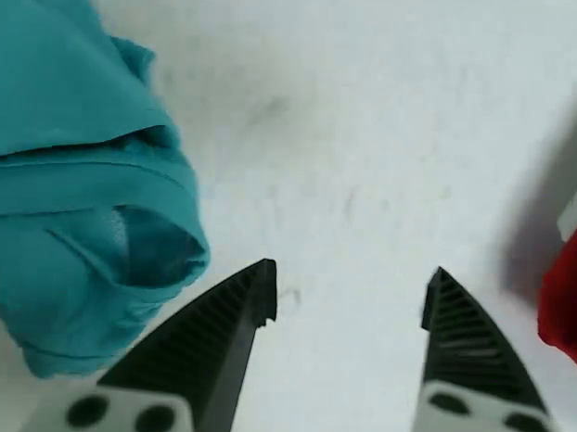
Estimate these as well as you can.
Between the red shirt seen at <563, 308> and the spot at <233, 298>, the nearer to the camera turns out to be the spot at <233, 298>.
Relative to the camera, the teal shirt seen at <77, 177> sits at a depth of 15.5 cm.
The spot at <112, 340> has a depth from the camera of 18.9 cm.
In this image, the depth of the spot at <243, 112> is roughly 19.8 cm.
The z-distance from the camera to the spot at <458, 313> is 10.4 cm.
